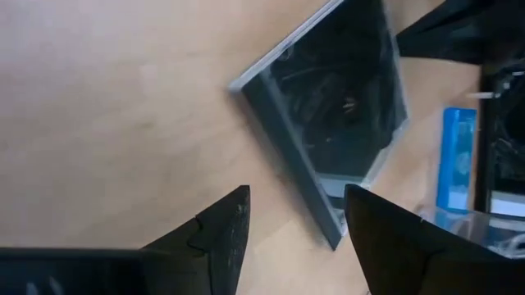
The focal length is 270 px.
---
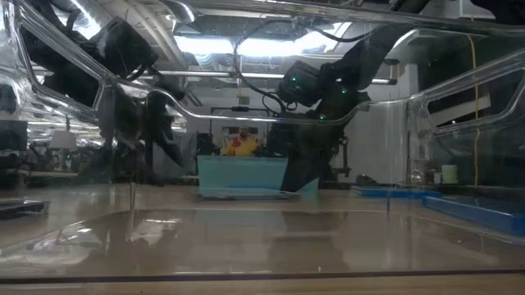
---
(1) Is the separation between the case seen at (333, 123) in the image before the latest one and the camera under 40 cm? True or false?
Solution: True.
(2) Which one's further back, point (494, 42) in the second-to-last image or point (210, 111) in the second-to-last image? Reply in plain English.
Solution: The farther one is point (494, 42) in the second-to-last image.
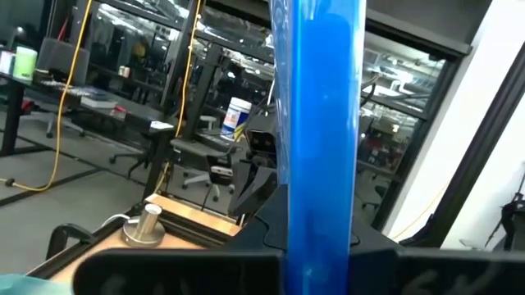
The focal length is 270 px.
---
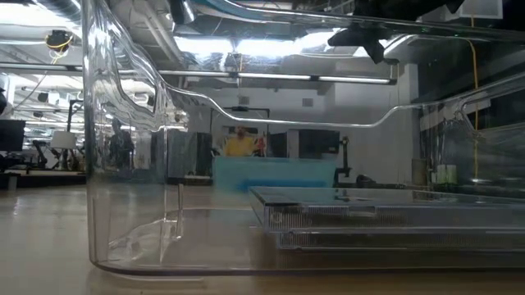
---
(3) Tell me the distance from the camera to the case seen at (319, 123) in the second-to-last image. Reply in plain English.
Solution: Around 5.5 cm.
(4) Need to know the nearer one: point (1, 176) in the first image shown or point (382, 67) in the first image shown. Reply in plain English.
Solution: Point (1, 176) in the first image shown sits closer.
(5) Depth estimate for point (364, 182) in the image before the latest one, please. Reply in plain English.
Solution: Somewhere near 385.8 cm.
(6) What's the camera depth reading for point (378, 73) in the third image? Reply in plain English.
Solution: About 364.5 cm from the camera.
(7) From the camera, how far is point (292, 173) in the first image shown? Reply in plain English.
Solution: That's 15.8 cm.
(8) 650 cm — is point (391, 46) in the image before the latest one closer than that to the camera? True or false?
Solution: True.
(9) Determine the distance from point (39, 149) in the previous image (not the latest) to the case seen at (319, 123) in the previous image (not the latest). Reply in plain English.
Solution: My estimate is 367.4 cm.
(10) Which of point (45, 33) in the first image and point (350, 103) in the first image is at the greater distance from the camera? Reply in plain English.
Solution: That would be point (350, 103) in the first image.
